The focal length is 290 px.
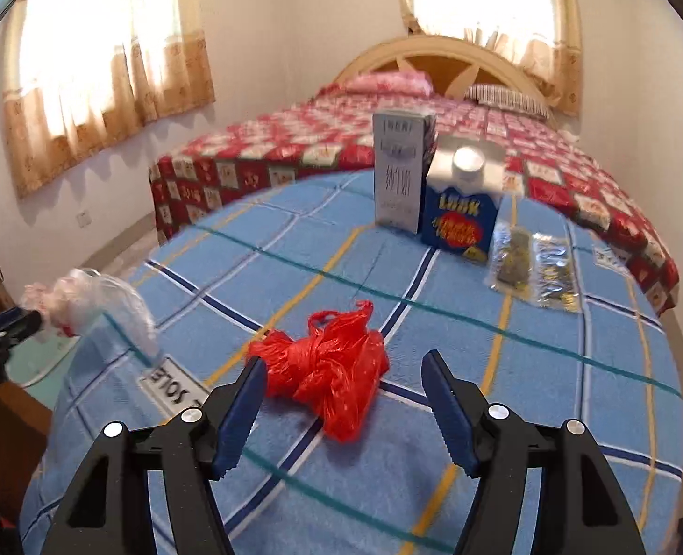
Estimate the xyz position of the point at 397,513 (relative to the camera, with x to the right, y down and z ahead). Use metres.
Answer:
(0.029, 0.119, 0.107)

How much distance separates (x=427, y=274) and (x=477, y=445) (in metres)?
0.20

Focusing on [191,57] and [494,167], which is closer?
[494,167]

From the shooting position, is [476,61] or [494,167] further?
[476,61]

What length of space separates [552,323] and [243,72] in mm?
2725

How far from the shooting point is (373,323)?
21.0cm

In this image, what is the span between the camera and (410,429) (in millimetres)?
145

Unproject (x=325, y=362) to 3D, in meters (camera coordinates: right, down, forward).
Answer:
(-0.008, 0.045, 0.149)

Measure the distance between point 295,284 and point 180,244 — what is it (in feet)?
0.55

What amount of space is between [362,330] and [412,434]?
6.8cm

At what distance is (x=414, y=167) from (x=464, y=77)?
2267 mm

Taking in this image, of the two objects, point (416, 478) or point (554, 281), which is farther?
point (554, 281)

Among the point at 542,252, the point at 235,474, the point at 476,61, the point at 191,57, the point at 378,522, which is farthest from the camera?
the point at 476,61

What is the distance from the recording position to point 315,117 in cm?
104.0

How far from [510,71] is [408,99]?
0.99 meters

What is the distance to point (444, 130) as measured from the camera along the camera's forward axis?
0.76 metres

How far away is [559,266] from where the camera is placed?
0.778ft

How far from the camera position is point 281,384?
152 millimetres

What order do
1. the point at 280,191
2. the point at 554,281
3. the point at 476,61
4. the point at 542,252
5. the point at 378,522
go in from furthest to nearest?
1. the point at 476,61
2. the point at 280,191
3. the point at 542,252
4. the point at 554,281
5. the point at 378,522

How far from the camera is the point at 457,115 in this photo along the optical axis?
107.9 centimetres

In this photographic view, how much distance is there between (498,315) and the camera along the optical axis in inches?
8.08

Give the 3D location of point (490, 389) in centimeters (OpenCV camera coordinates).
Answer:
(9.6, 7.2, 15.7)

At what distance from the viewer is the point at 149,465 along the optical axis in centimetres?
5.5
